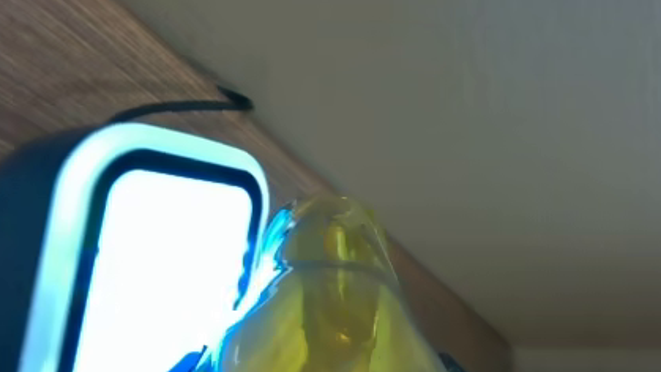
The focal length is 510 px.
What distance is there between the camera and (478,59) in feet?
0.893

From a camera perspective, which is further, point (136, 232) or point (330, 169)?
point (330, 169)

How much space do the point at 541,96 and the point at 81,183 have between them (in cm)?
24.8

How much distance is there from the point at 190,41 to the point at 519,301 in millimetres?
486

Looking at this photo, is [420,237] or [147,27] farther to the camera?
[420,237]

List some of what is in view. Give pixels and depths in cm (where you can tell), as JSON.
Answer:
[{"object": "yellow container", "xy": [324, 349]}, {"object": "lit scanner", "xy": [158, 278], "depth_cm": 16.6}]

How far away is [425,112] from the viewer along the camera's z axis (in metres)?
0.320

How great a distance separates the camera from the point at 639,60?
0.258 m

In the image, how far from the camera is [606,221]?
1.342 ft

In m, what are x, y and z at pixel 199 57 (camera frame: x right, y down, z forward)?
(-0.077, -0.075, 0.299)

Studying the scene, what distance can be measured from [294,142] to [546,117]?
16.7cm

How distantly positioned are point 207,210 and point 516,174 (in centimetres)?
25.7

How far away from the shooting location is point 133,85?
0.266m

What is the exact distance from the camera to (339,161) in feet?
1.260

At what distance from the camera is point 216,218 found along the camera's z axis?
7.25 inches

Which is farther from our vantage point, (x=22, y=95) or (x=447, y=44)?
(x=447, y=44)

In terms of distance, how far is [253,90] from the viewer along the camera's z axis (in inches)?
12.67

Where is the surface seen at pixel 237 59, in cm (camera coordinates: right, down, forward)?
(-5.4, -7.4, 29.7)
